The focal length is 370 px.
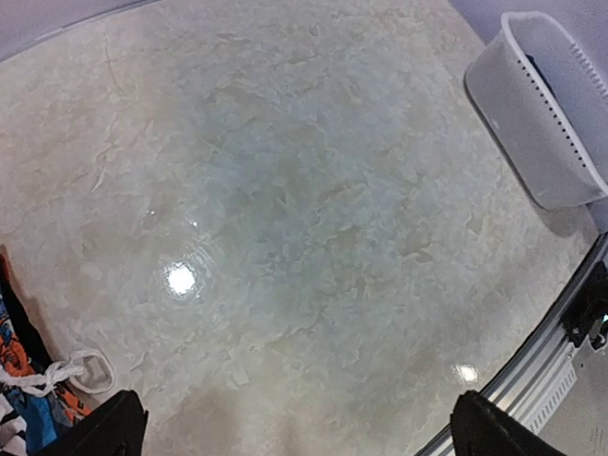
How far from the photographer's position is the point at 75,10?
0.40 m

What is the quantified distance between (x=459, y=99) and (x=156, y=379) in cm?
59.2

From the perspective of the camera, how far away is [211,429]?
32.6cm

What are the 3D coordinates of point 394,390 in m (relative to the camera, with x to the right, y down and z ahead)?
(0.105, 0.187, 0.393)

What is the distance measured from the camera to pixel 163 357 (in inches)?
13.14

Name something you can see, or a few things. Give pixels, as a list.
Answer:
- tub (562, 112)

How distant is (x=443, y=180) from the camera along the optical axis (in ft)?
1.63

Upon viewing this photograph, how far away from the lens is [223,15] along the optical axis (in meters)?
0.47

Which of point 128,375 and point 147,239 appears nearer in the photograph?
point 128,375

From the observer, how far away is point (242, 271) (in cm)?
38.2

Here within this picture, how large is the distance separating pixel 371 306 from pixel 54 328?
345mm

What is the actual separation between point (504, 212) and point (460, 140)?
0.433 feet

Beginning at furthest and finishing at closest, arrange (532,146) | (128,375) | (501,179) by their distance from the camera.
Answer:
1. (501,179)
2. (532,146)
3. (128,375)

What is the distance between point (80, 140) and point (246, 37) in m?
0.26

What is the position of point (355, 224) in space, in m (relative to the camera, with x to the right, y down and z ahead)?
(0.060, -0.004, 0.436)

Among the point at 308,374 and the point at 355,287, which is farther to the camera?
the point at 355,287

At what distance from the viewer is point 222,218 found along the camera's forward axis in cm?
39.1

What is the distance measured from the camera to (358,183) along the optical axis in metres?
0.45
